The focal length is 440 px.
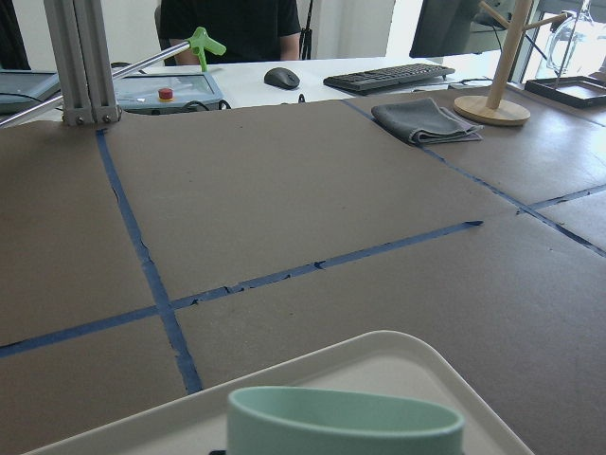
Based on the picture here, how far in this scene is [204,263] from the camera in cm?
36.3

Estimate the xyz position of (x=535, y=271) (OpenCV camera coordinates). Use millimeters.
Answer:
(205, 37, 389)

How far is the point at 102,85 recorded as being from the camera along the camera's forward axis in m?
0.561

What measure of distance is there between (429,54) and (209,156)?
67.8 cm

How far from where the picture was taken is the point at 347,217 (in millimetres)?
442

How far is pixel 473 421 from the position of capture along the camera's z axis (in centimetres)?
25.6

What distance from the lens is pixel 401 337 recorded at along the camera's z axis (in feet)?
0.965

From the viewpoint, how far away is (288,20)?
1.567 m

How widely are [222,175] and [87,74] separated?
0.745ft

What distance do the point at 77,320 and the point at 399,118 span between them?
0.525m

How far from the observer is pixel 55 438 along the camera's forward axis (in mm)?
231

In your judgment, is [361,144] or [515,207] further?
[361,144]

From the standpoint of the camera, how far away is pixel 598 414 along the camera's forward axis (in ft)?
0.884

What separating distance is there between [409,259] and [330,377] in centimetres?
15.5

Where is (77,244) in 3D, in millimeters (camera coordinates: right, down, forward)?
(-191, 12, 372)

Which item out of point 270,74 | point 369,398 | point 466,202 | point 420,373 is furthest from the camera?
point 270,74

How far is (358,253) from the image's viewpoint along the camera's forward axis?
392 millimetres

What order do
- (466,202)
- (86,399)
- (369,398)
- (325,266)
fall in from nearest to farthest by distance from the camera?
(369,398) → (86,399) → (325,266) → (466,202)

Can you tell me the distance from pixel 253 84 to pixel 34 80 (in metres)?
0.499

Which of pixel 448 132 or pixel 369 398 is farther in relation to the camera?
pixel 448 132

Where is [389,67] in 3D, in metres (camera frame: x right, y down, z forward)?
(0.267, -0.503, 1.365)

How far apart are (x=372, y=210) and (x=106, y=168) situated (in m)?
0.296

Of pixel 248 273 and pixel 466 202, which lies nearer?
pixel 248 273
